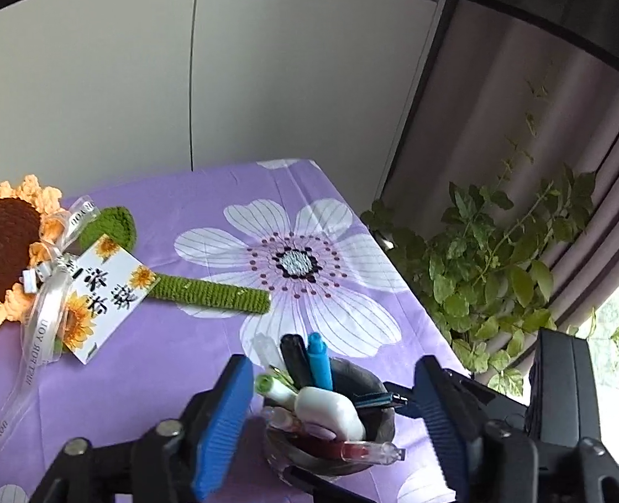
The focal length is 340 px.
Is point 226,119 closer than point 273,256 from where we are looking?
No

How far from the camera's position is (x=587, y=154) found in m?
0.470

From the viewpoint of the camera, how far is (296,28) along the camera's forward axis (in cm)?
55.7

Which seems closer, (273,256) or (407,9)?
(273,256)

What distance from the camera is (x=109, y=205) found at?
15.64 inches

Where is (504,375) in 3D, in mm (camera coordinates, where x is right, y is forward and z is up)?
(331, 480, -208)

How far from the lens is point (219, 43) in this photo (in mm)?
520

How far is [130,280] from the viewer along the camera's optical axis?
287 millimetres

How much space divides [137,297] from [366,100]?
680 mm

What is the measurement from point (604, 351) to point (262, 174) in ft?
3.506

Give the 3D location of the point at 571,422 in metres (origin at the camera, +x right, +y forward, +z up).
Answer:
(0.092, 0.082, -0.060)

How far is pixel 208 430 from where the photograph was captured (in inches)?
3.08

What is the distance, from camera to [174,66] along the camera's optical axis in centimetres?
51.6

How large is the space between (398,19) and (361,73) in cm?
15.9

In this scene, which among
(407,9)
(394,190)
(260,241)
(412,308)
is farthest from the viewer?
(394,190)

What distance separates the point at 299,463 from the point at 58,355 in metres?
0.239

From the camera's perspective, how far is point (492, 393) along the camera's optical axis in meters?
0.188

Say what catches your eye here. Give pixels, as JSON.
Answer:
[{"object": "knitted sunflower", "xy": [0, 252]}]
